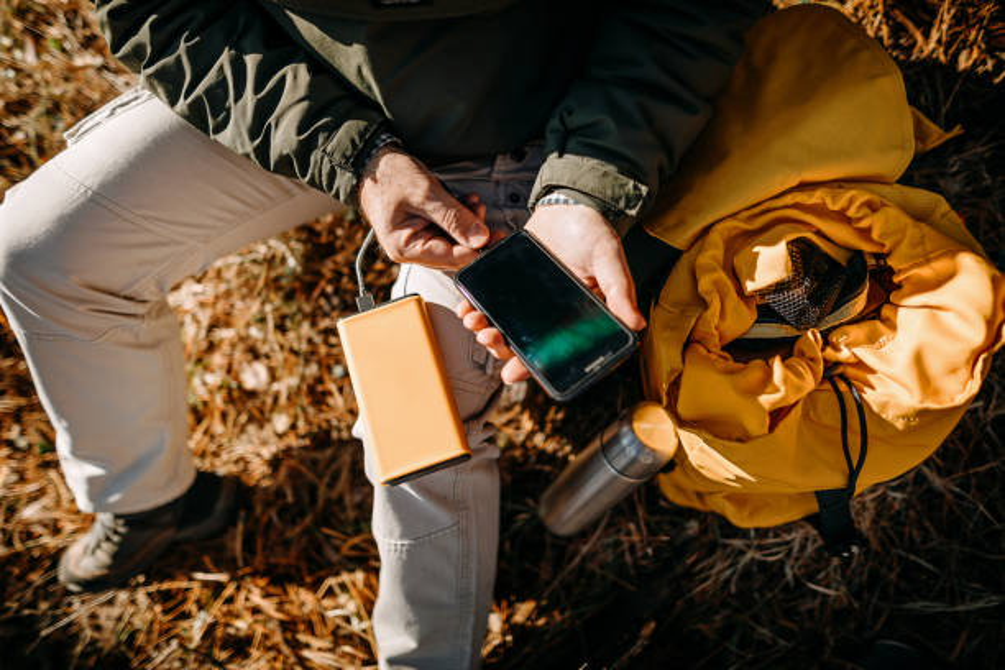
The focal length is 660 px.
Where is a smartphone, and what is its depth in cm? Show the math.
Location: (546, 316)
Edges: (481, 255), (606, 373)
Apparent size = √((606 - 481)² + (373 - 255)²) = 172 px
Physical size ≈ 13.6 cm
Depth = focal length × physical size / apparent size = 660 × 13.6 / 172 = 52.2 cm
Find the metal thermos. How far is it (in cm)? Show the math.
Location: (610, 468)
Edges: (546, 524), (667, 416)
Apparent size = √((667 - 546)² + (524 - 416)²) = 162 px
Physical size ≈ 16.8 cm
Depth = focal length × physical size / apparent size = 660 × 16.8 / 162 = 68.4 cm
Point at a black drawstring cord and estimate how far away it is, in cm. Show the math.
Location: (841, 498)
Edges: (838, 555), (849, 381)
Apparent size = √((849 - 838)² + (555 - 381)²) = 174 px
Physical size ≈ 16.8 cm
Depth = focal length × physical size / apparent size = 660 × 16.8 / 174 = 63.7 cm
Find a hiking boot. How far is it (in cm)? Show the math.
Location: (146, 534)
Edges: (59, 578), (235, 490)
Apparent size = √((235 - 59)² + (578 - 490)²) = 197 px
Physical size ≈ 23.2 cm
Depth = focal length × physical size / apparent size = 660 × 23.2 / 197 = 77.7 cm
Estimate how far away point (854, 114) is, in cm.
53.9
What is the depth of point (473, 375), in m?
0.604
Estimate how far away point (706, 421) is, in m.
0.597
